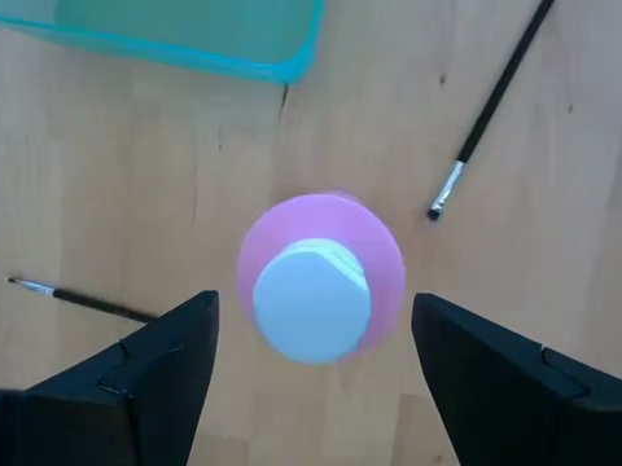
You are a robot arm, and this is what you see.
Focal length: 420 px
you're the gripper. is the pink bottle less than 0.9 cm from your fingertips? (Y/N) N.
